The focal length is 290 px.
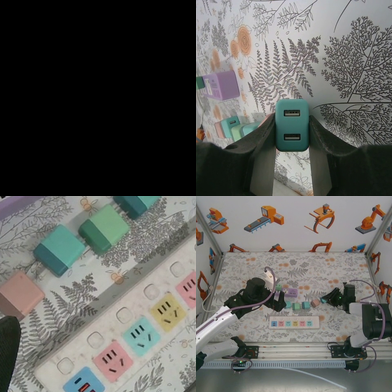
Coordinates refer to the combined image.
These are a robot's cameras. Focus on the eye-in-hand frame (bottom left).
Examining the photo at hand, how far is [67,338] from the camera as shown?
0.326 metres

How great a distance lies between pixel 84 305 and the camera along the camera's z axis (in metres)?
0.344

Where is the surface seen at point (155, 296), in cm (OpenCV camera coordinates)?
(6.6, 0.2, 32.8)

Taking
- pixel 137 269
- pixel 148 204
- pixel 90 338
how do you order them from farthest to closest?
pixel 137 269 > pixel 148 204 > pixel 90 338

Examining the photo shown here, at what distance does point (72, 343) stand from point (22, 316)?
2.35 inches

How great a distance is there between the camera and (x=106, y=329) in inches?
12.46

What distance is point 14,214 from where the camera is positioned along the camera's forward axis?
0.333 metres

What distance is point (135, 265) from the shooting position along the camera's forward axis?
14.05 inches

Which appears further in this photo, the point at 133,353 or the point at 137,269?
the point at 137,269

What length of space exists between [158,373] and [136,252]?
152 millimetres

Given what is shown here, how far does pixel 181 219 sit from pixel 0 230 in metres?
0.225

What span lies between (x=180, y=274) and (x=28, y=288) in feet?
0.569

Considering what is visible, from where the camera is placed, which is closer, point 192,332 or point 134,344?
point 134,344

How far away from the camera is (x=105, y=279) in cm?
34.9

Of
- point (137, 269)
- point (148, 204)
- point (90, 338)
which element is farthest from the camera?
point (137, 269)

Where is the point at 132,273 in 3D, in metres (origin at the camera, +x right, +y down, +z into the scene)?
(0.043, -0.026, 0.355)

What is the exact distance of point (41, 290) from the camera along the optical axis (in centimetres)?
31.1

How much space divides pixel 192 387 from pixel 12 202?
1.016 feet

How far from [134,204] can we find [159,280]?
9.4 centimetres

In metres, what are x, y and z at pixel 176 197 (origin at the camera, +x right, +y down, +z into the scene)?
(0.103, -0.126, 0.371)

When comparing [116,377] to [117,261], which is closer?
[116,377]

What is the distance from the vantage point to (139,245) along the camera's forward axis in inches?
14.13

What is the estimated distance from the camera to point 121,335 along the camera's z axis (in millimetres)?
319
